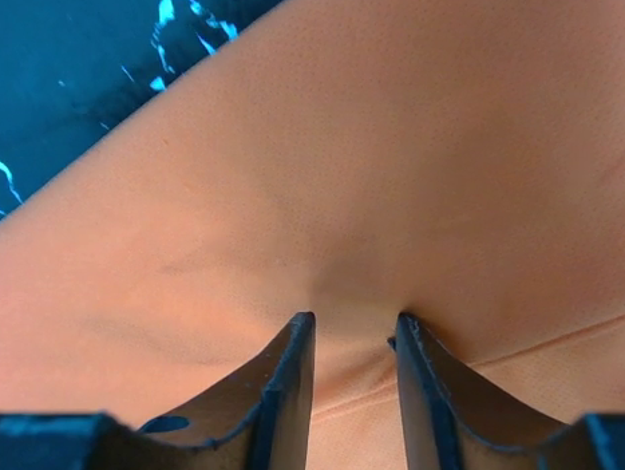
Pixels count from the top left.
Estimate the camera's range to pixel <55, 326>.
0.19 m
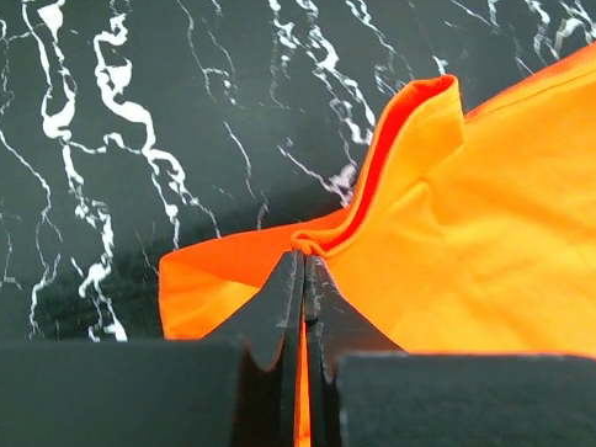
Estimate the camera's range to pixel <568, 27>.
0.36 m
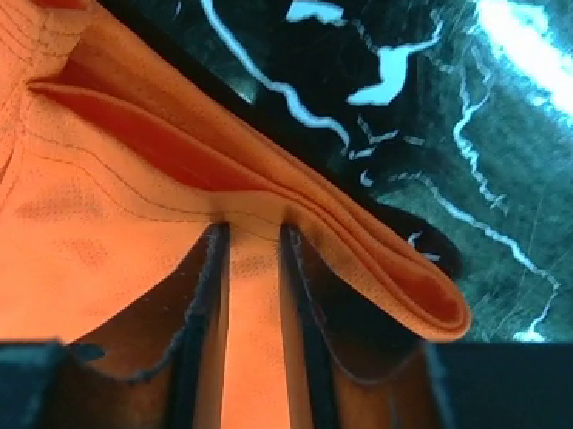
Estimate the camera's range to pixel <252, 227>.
0.14 m
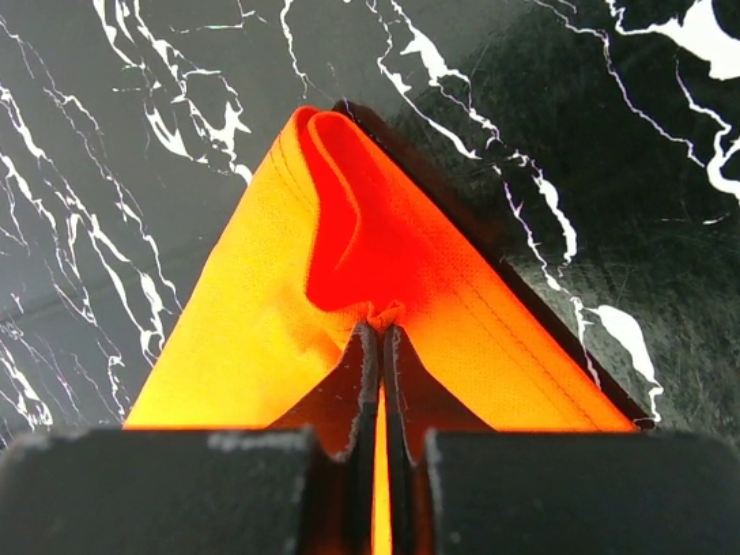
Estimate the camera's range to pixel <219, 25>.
0.19 m
